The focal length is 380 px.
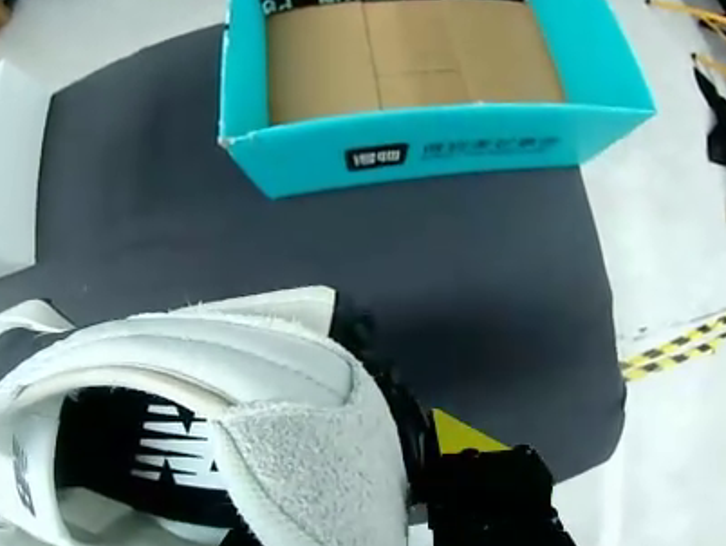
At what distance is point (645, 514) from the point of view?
3.515 ft

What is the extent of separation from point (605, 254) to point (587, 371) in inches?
38.53

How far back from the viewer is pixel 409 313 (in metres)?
0.412

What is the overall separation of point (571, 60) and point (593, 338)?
0.361 meters

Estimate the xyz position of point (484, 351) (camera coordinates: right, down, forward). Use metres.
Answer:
(0.135, 0.088, 0.407)

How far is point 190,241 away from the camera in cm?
42.5

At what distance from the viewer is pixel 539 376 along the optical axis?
403 mm

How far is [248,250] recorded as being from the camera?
0.422 m

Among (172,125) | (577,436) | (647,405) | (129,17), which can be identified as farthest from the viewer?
(129,17)

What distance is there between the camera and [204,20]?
1.295 metres

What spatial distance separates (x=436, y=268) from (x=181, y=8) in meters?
1.776

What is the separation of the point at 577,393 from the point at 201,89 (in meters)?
0.627

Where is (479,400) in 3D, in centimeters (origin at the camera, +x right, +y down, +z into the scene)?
(13.0, 14.5, 40.2)

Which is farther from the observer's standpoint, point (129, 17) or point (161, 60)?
point (129, 17)

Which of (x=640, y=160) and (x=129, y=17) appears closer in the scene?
(x=640, y=160)

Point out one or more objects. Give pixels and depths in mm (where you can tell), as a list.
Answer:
- sneaker [163,447]
- teal shoebox [418,147]: 334 mm

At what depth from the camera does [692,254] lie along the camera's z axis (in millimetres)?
1156

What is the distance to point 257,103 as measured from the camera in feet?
1.228
